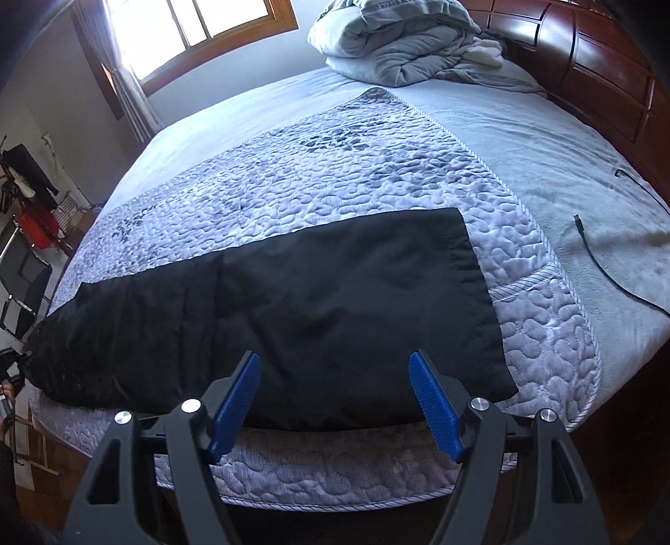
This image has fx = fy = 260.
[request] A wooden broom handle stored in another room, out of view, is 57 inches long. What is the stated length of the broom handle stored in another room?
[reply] The broom handle is stated to be 57 inches long.
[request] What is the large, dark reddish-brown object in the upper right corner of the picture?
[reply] A wooden headboard
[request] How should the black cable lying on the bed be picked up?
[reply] It should be grasped gently near its connector, without sharp bending or pulling.
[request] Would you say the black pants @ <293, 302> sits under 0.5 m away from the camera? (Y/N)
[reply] Y
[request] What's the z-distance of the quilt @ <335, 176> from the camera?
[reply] About 0.391 m from the camera.
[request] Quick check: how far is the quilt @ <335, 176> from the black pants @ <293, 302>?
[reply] Best guess: 0.248 m.
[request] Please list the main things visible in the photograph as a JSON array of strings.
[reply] ["bed", "quilted patterned mat", "black fabric garment", "folded bedding", "wooden headboard", "black cable", "window", "curtain", "chair", "gripper fingers with blue pads"]
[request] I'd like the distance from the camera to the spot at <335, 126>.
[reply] It's roughly 0.536 m from the lens.
